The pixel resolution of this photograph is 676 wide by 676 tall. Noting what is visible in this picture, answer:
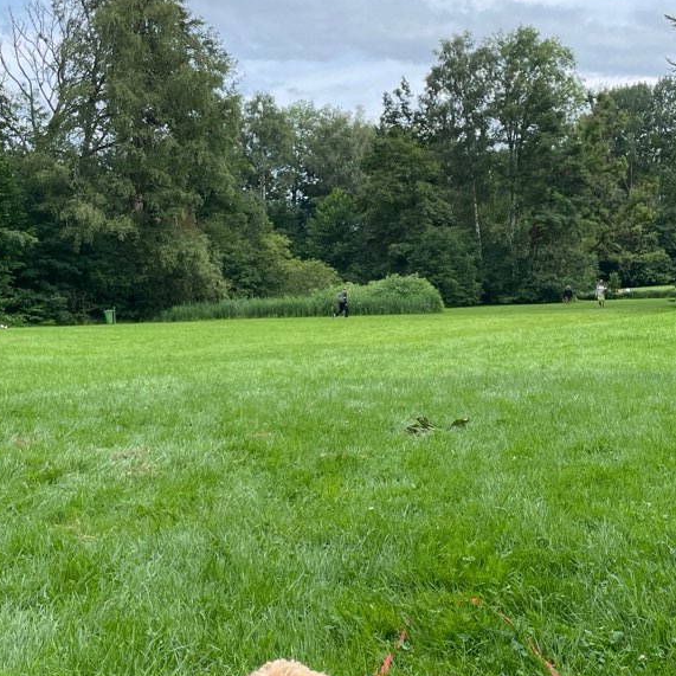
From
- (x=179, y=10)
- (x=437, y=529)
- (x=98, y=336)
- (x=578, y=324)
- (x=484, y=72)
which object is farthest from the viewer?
(x=484, y=72)

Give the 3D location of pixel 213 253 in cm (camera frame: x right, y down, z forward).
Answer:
(-700, -476, 4562)

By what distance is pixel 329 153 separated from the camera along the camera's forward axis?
71769 mm

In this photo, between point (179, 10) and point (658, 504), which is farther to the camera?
point (179, 10)

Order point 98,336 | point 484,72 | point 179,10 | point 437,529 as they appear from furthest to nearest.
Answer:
point 484,72, point 179,10, point 98,336, point 437,529

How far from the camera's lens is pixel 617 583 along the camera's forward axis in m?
3.07

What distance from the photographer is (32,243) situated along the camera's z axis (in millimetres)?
42283

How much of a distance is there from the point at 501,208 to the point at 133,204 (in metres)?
26.9

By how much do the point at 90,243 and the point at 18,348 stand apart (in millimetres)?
25464

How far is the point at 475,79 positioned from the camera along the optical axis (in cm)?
5656

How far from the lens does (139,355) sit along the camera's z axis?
665 inches

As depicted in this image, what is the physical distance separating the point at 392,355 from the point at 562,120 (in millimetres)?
43905

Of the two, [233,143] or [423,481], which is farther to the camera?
[233,143]

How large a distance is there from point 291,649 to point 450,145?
58.0 meters

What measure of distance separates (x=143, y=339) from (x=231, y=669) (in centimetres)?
2191

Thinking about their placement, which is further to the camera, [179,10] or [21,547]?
[179,10]

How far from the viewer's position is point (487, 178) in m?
57.6

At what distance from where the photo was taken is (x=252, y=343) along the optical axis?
66.7 feet

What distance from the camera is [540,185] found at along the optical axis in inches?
2120

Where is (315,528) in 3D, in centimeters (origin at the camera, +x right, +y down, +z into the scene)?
(-11, 98, 402)

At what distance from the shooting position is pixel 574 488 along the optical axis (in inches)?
178

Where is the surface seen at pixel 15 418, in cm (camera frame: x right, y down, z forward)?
(-308, 78, 777)

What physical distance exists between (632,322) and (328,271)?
32.6m
